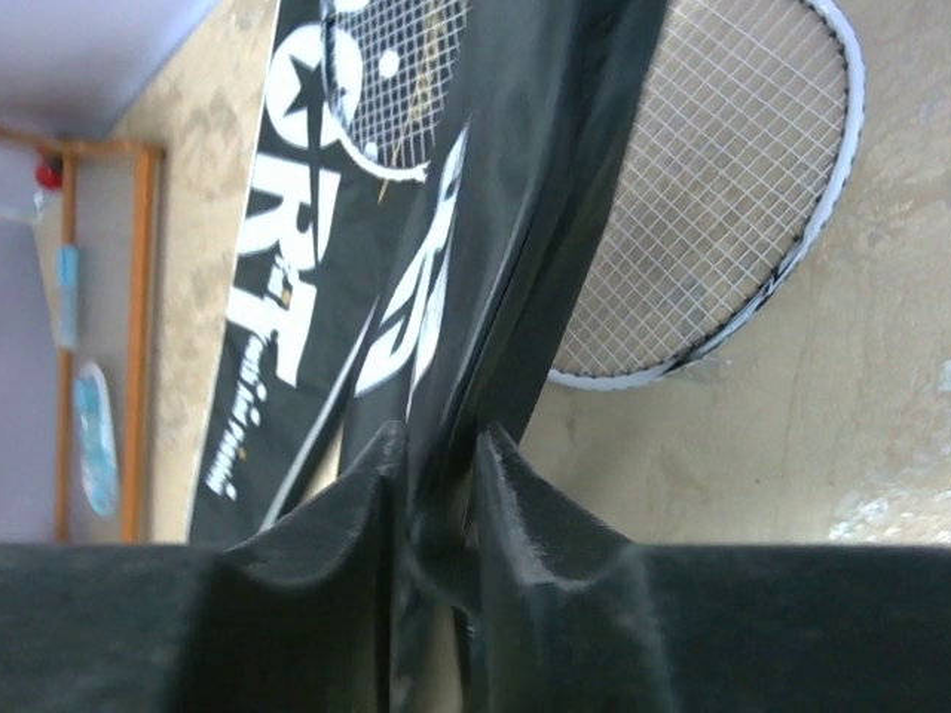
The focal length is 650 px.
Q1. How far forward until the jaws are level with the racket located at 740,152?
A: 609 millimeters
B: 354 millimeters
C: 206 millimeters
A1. C

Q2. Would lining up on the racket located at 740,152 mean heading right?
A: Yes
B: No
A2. A

